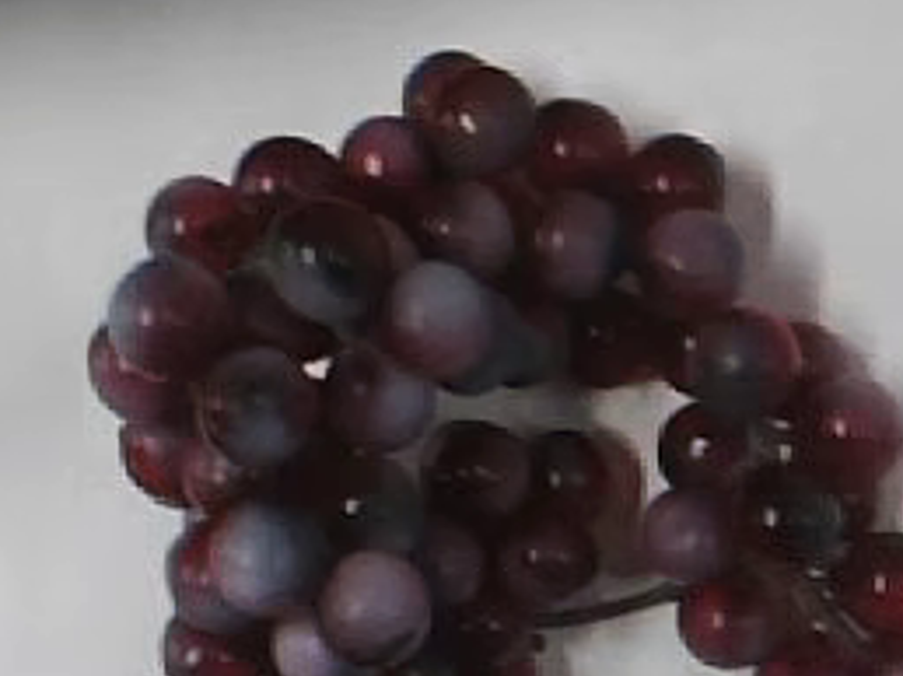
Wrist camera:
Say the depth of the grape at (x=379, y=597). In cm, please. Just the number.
26
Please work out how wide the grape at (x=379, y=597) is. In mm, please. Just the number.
17
